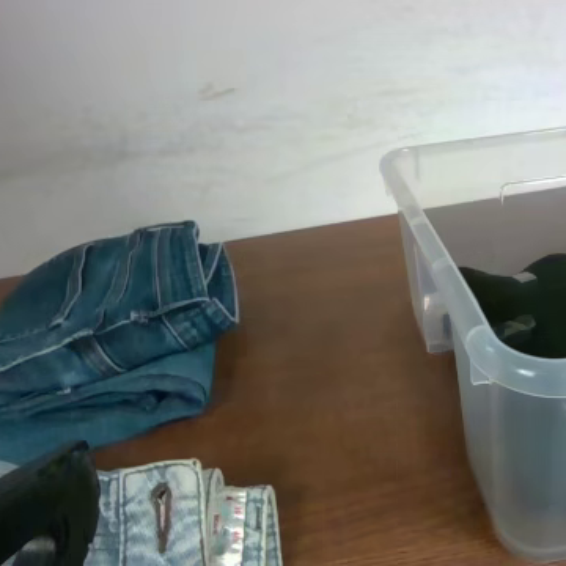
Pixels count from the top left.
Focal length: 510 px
Q: Gripper vs the denim located at 219,533 in the camera picture: move up or move down to point straight at it?
A. up
B. down
A: B
Q: Estimate how much forward motion is left before the fingertips draw level with the blue garment located at 84,367.
A. 308 millimetres
B. 216 millimetres
C. 437 millimetres
A: B
Q: how far sideways is the blue garment located at 84,367 from the tool tip
A. right by 181 millimetres
B. left by 181 millimetres
A: B
Q: sideways offset the black garment located at 562,313 vs gripper
A. right by 135 millimetres
B. left by 135 millimetres
A: A
Q: Relative to my gripper, is the denim located at 219,533 on the left or the right?
A. right
B. left
A: B
